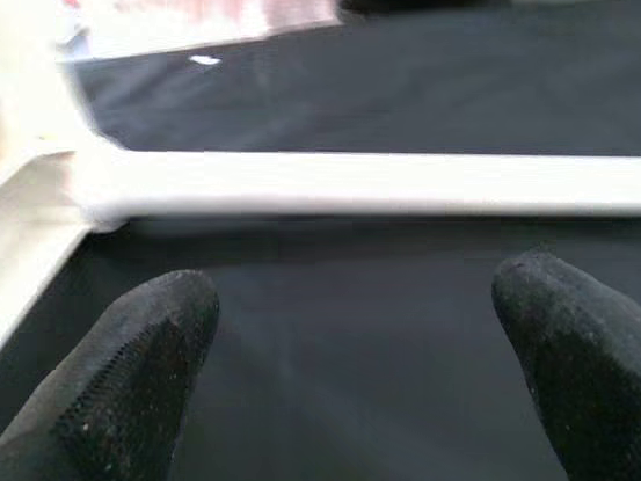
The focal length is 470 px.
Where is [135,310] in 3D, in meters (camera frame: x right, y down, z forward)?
(-0.030, 0.011, 0.075)

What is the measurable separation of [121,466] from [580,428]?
67mm

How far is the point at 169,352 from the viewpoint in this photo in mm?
76

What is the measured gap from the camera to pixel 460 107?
389 millimetres

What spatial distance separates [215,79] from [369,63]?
0.166 metres

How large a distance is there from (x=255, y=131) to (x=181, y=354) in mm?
330

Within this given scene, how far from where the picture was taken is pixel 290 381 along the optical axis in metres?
0.205

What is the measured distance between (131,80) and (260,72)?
0.149 m

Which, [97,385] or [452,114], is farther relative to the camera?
[452,114]

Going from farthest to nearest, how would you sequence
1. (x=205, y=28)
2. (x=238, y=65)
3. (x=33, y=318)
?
(x=205, y=28), (x=238, y=65), (x=33, y=318)

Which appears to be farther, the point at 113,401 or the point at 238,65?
the point at 238,65

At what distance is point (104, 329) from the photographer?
0.232ft

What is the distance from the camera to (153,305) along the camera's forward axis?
7.8 cm

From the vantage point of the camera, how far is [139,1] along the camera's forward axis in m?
0.922

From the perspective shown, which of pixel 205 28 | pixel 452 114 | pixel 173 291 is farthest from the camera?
pixel 205 28

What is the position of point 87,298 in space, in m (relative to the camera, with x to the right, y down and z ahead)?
(-0.125, 0.031, 0.250)

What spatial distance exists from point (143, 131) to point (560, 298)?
0.403 m

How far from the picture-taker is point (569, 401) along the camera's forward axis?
0.075m

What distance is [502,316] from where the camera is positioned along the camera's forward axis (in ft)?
0.320

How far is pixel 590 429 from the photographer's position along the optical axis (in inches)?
2.76

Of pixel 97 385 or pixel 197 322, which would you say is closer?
pixel 97 385

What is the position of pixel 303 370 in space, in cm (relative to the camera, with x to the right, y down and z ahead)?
(-0.8, 5.8, 20.9)

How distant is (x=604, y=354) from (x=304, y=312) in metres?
0.176
